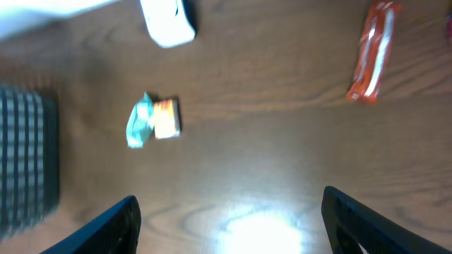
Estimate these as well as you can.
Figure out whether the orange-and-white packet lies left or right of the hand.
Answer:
Right
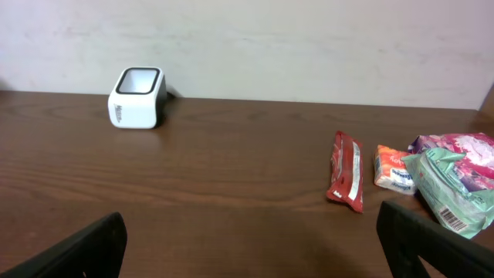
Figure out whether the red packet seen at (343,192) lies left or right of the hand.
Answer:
Right
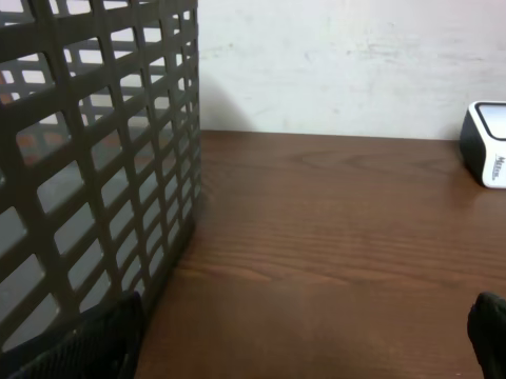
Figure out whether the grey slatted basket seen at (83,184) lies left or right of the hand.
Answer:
Left
